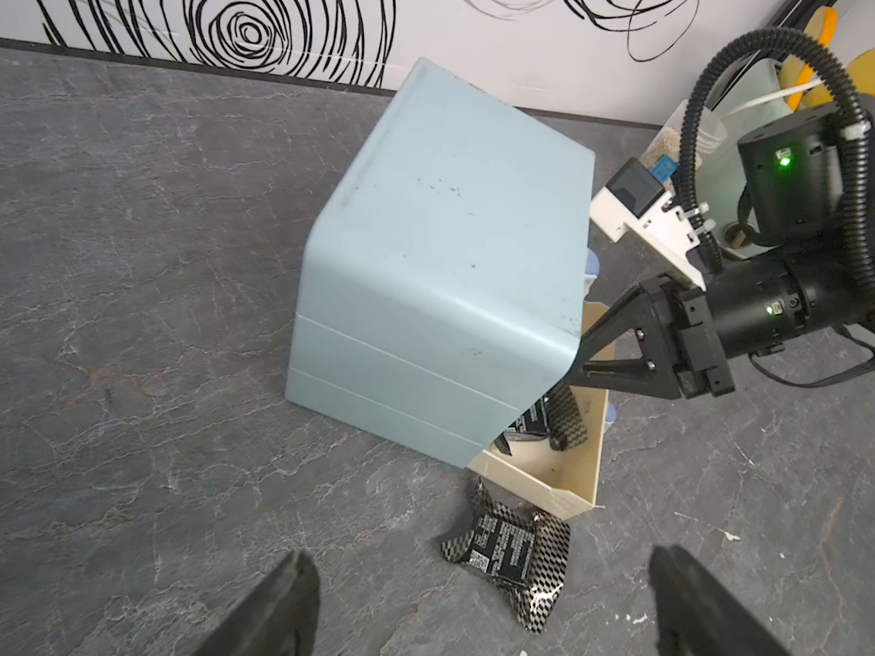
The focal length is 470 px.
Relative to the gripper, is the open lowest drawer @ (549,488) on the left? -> No
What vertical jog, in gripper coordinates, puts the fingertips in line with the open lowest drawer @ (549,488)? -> 6.1 inches down
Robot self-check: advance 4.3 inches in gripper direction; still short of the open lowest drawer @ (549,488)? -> Yes
